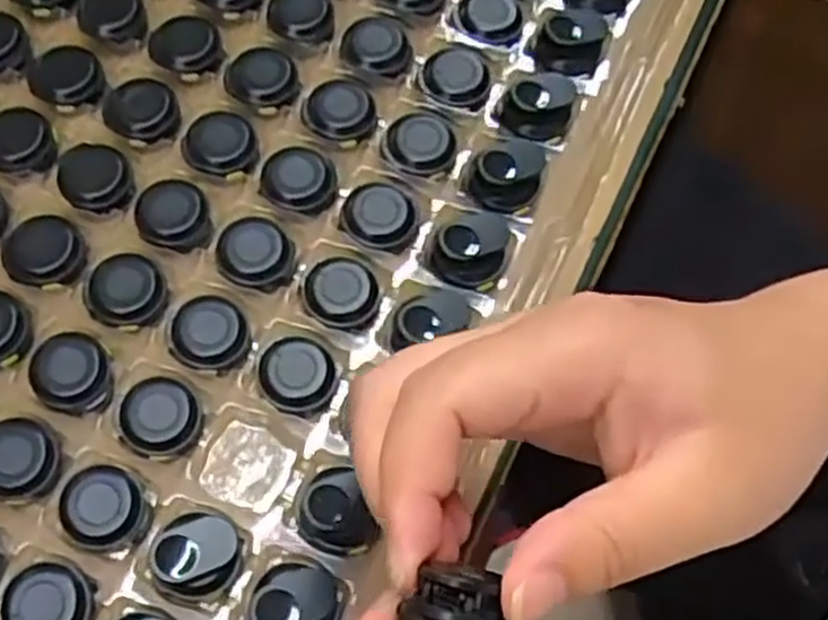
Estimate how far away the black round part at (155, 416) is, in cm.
30.2
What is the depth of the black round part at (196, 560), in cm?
28.1
